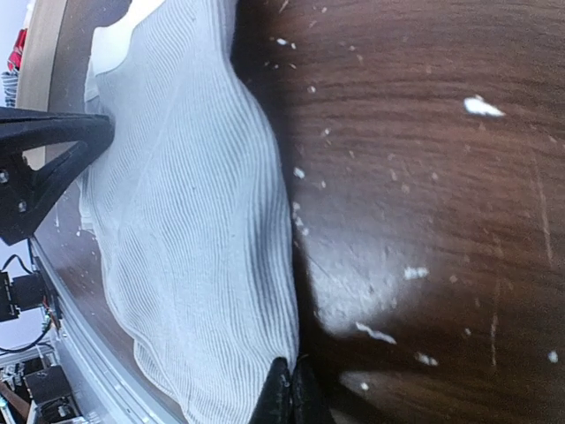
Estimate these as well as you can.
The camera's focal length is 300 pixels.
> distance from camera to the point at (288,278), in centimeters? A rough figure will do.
Approximately 9 cm
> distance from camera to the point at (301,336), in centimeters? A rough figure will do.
Approximately 9 cm
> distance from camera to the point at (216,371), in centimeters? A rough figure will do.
Approximately 11 cm
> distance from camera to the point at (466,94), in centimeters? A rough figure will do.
Approximately 6 cm
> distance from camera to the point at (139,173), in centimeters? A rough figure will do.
Approximately 13 cm
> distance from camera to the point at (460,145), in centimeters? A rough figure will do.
Approximately 6 cm
